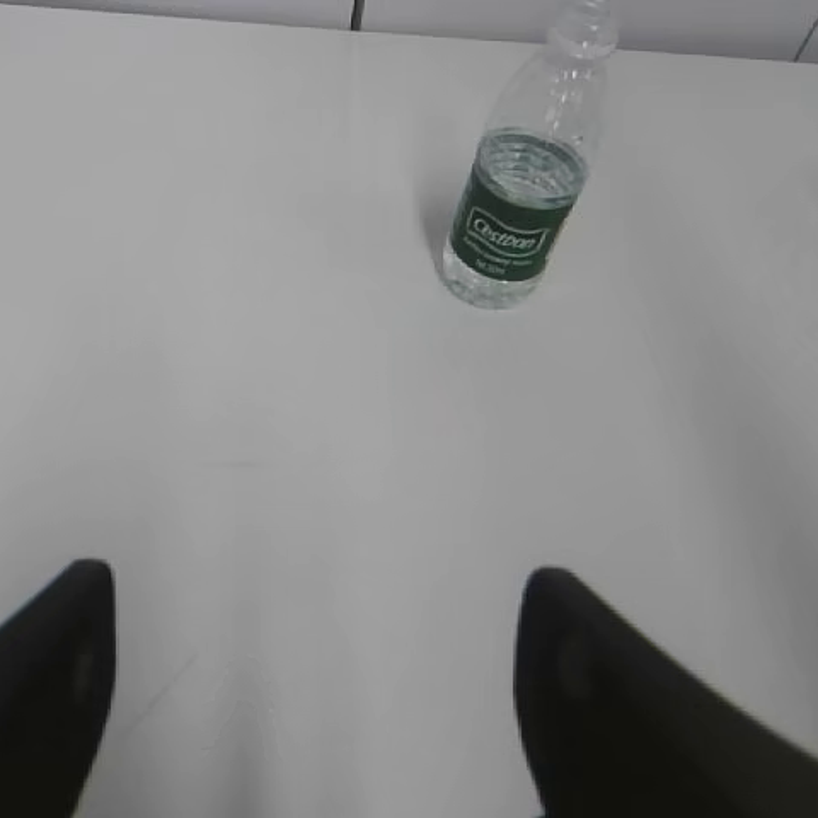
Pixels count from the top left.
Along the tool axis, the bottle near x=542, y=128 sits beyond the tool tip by thirty-three centimetres.
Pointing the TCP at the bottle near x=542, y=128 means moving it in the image up.
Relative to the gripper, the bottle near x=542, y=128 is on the right.
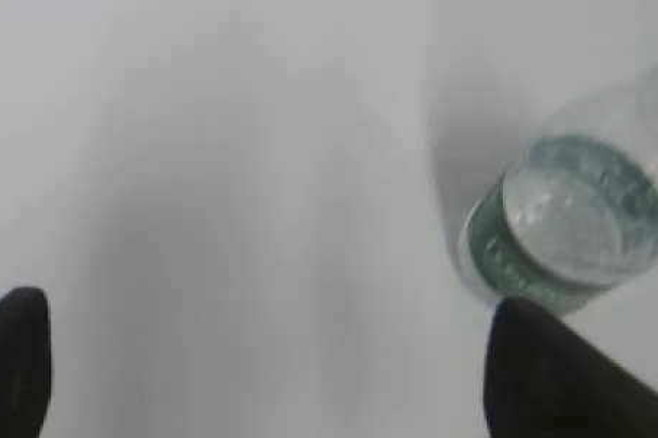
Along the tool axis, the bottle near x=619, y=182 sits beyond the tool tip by eleven centimetres.
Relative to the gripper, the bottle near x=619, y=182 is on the right.
